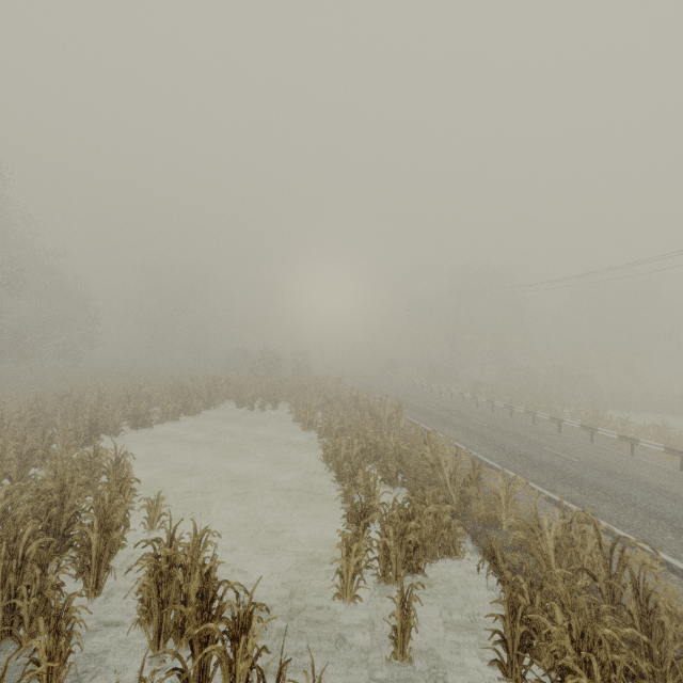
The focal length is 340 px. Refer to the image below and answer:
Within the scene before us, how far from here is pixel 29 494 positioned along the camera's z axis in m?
7.03

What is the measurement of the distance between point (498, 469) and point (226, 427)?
15.1 m

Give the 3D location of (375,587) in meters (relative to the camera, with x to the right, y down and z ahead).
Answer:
(0.73, 5.31, 7.38)

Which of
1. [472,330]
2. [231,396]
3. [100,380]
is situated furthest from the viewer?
[472,330]

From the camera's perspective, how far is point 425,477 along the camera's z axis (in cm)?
1166

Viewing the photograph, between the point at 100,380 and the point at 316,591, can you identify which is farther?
the point at 100,380

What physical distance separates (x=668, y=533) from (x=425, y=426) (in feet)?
37.2

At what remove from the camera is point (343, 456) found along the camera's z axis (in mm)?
11938

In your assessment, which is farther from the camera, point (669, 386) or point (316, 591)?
point (669, 386)

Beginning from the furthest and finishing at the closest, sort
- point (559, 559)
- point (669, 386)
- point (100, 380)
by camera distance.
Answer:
point (669, 386)
point (100, 380)
point (559, 559)

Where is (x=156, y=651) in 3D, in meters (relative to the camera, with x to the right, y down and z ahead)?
(-2.83, 4.73, 5.21)

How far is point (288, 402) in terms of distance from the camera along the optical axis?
88.3 ft

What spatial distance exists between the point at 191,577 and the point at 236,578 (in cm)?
241

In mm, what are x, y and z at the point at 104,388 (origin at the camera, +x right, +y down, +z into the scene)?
(-14265, 2853, 20516)

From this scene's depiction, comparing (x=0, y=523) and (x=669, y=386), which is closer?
(x=0, y=523)

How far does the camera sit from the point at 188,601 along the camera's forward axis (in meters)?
5.40

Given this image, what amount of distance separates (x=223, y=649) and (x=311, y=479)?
9.70 m

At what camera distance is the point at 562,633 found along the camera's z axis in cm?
435

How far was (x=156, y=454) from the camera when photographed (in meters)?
15.6

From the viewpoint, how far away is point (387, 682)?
5145mm
